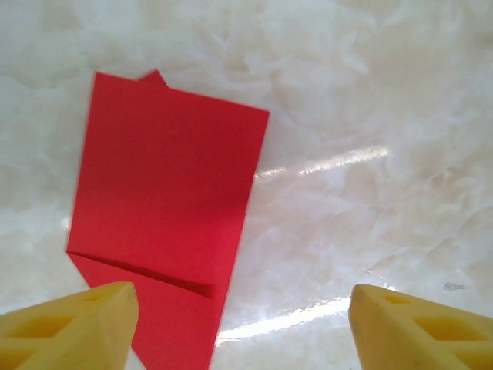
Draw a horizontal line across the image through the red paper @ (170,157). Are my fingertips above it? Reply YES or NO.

NO.

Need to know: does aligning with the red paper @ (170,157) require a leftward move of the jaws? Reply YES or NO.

YES

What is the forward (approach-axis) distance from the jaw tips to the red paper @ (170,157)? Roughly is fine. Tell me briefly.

About 89 millimeters.

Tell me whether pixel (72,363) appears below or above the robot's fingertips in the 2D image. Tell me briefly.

In the 2D image, pixel (72,363) is below the robot's fingertips.

